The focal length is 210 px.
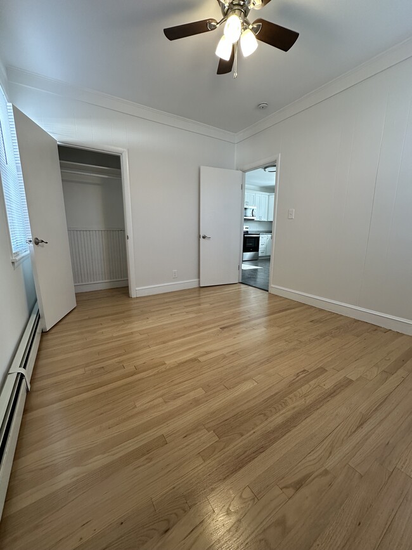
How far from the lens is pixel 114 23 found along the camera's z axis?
1.67 meters

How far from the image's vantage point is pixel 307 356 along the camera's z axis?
1.69 m

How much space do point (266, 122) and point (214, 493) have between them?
12.8 feet

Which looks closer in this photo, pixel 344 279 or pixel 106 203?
pixel 344 279

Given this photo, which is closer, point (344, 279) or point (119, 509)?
point (119, 509)

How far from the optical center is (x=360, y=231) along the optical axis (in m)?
2.28

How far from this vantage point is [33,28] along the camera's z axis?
1.69 m

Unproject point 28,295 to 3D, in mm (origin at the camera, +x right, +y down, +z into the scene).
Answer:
(-1759, 207, 2113)

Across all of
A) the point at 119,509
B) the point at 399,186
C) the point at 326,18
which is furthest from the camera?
the point at 399,186

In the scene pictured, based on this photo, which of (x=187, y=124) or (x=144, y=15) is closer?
(x=144, y=15)

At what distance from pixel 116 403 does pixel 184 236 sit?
263 cm

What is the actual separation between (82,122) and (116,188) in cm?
109

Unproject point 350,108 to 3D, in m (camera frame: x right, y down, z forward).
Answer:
(1.52, -1.74, 2.24)

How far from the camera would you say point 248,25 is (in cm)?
152

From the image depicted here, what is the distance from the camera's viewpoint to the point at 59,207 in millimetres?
2432

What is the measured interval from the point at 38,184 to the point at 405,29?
3.41 meters

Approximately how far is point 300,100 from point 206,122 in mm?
1334

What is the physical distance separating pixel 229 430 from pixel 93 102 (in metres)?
3.52

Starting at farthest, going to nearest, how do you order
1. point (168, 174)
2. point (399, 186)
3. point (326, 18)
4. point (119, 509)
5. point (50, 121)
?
1. point (168, 174)
2. point (50, 121)
3. point (399, 186)
4. point (326, 18)
5. point (119, 509)

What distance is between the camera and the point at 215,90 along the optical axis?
8.09 feet

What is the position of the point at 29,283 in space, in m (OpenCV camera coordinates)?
(-1.85, 0.09, 2.24)

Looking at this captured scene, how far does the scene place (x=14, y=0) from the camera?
1.48 m

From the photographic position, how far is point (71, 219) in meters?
3.30
